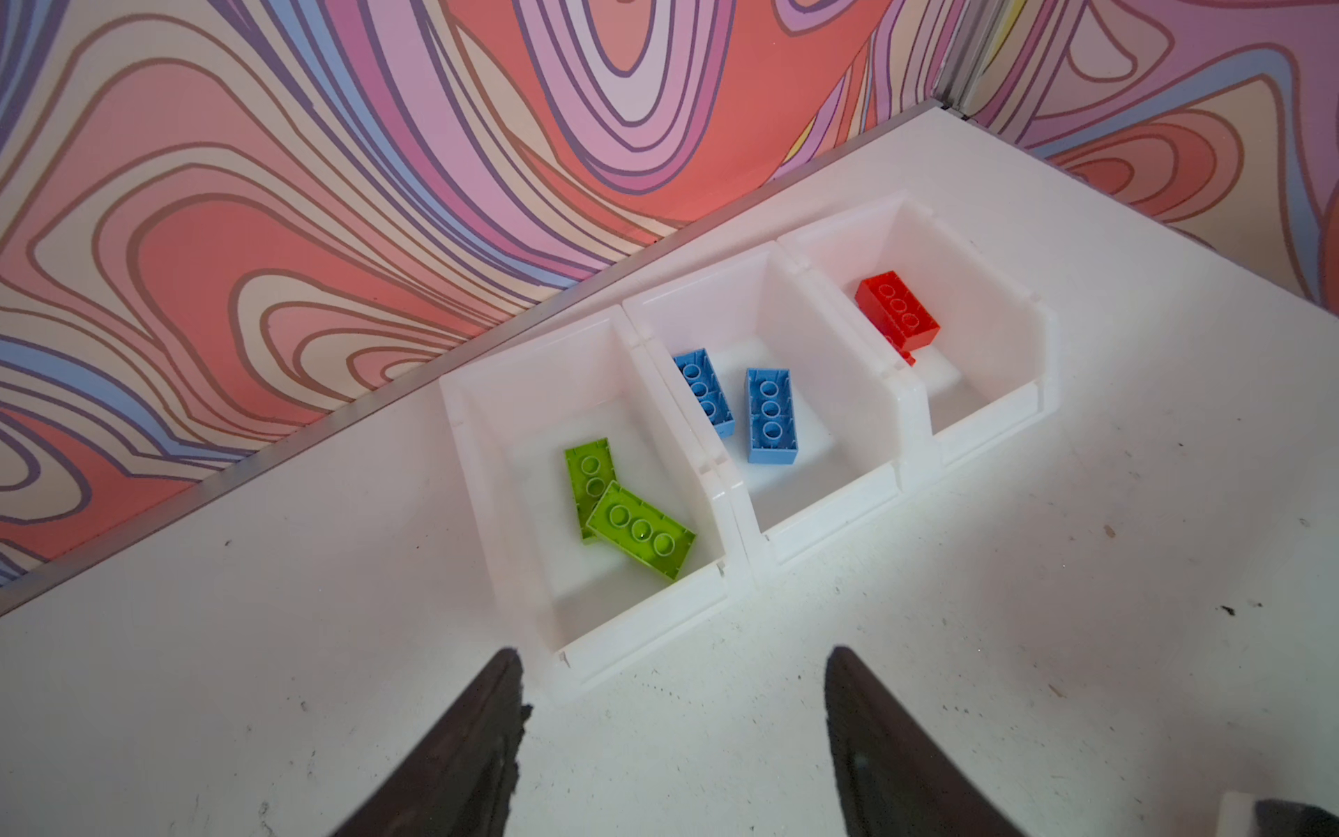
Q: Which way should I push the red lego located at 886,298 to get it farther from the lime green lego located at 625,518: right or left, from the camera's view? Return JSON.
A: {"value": "right"}
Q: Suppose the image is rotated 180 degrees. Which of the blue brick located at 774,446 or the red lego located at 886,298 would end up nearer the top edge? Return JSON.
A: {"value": "the blue brick"}
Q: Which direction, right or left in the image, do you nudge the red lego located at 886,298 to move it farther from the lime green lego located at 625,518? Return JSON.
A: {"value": "right"}
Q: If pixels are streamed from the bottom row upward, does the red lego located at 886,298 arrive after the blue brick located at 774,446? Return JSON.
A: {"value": "yes"}
